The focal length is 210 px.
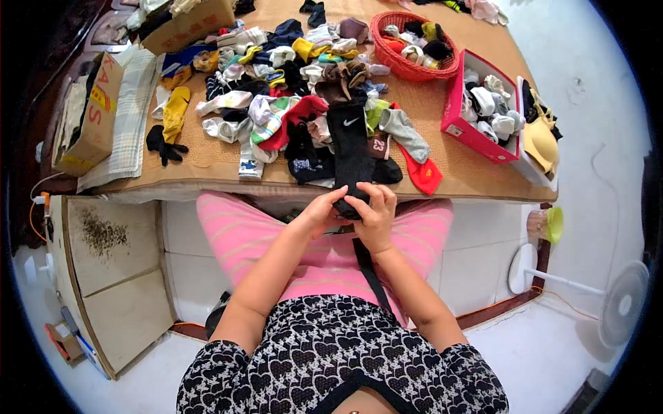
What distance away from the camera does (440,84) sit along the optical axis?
20.79 inches

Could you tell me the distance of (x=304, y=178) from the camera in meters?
0.494

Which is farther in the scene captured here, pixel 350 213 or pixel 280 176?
pixel 280 176

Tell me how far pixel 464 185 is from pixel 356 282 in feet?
1.320

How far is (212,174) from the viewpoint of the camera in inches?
19.66

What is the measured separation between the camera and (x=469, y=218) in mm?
929

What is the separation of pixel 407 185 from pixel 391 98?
0.250m

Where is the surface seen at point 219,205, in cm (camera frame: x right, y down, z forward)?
(-29.4, 0.3, 49.6)

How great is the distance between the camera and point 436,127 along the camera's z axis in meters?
0.534

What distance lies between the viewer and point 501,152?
1.547ft

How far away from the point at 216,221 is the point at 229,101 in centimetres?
31.3

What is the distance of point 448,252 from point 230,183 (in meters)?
1.021

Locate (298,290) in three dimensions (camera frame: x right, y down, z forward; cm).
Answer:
(-6.4, 16.0, 36.8)

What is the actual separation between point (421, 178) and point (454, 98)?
0.919ft

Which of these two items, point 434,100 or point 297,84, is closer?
point 297,84

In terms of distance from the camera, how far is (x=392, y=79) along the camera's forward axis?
51.5 cm

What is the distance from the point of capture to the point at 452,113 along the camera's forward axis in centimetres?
49.9

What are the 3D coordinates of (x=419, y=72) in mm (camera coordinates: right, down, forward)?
(231, -350, 451)

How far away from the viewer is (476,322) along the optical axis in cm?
101.4

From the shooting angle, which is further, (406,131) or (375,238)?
(406,131)

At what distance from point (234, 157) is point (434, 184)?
520 mm
